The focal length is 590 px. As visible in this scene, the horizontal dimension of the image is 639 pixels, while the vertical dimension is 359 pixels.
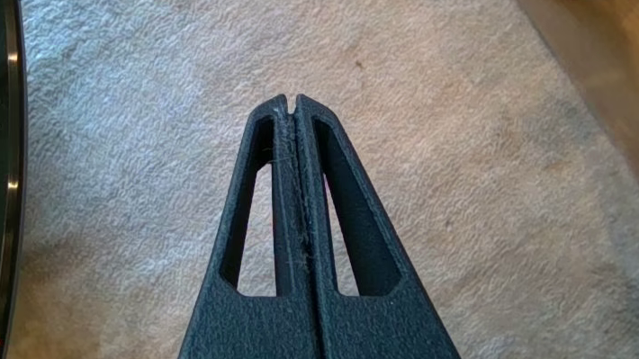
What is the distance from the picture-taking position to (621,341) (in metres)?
0.718

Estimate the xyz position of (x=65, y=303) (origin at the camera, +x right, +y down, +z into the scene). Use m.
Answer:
(-0.277, 0.136, 0.620)

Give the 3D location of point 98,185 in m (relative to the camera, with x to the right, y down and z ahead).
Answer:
(-0.247, 0.008, 0.634)

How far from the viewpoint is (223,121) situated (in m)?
0.663

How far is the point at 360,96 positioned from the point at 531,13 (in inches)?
9.13

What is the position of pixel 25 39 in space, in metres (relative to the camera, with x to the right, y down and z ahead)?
(-0.335, -0.159, 0.630)

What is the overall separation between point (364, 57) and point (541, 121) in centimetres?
21.8

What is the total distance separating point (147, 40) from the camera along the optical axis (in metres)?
0.655

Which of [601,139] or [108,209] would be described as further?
[601,139]

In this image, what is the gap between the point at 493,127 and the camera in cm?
71.2

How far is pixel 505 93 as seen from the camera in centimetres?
71.7

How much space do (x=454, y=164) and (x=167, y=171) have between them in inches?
12.85

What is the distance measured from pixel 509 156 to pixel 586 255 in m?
0.140

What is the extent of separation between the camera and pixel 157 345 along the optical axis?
2.074 ft

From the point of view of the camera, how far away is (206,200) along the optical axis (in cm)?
65.4

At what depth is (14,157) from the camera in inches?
8.26

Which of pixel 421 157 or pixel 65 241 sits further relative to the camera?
pixel 421 157

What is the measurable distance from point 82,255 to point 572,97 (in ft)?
1.935

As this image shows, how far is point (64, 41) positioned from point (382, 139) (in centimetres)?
38.1

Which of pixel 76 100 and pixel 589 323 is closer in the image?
pixel 76 100

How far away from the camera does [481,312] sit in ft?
2.281
